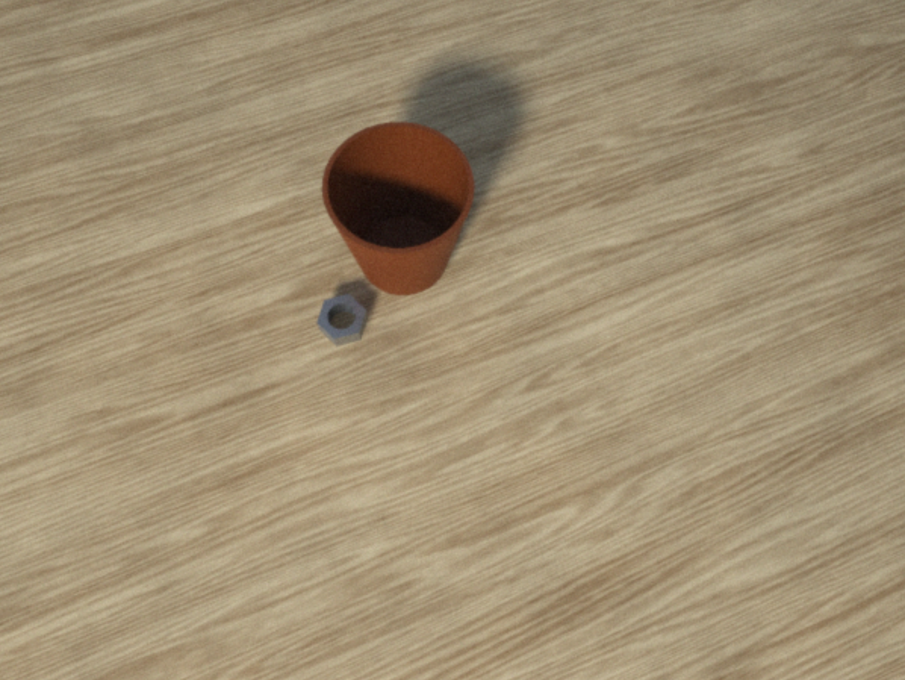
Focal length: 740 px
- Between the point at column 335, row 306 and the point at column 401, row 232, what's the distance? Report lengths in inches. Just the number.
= 3
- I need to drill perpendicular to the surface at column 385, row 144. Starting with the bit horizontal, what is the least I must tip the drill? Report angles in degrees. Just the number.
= 9
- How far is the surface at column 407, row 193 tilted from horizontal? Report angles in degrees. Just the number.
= 81
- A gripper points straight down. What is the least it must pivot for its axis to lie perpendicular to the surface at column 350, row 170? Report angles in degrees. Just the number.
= 81
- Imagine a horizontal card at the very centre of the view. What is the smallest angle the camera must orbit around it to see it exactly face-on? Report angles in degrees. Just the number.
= 20
